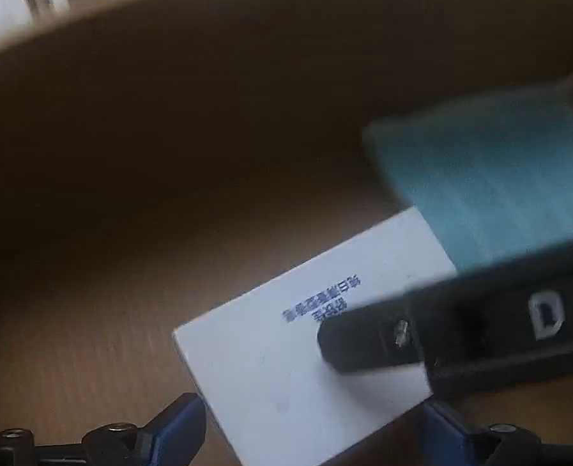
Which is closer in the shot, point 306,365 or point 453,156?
point 306,365

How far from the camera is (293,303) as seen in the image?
0.486 ft

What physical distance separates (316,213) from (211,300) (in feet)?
0.25

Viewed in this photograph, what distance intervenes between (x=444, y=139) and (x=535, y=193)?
6.6 centimetres

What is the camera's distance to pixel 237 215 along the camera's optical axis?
27.3 centimetres

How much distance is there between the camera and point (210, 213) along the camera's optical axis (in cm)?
27.4

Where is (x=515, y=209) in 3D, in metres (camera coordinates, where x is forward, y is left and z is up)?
(0.262, -0.134, 0.017)

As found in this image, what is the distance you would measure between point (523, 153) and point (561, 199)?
0.127 feet

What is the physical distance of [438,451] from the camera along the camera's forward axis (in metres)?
0.12

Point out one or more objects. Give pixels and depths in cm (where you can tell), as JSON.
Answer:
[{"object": "white box", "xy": [286, 357], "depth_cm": 13.9}, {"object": "brown cardboard carton", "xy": [120, 140]}]

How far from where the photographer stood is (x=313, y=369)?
5.41 inches

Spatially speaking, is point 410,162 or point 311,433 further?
point 410,162

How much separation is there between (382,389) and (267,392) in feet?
0.11

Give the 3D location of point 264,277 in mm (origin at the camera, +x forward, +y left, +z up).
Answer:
(256, 12, -24)

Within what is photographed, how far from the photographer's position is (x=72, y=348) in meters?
0.24

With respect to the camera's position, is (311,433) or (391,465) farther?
(391,465)

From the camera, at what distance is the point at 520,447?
85 mm

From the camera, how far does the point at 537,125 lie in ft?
0.95
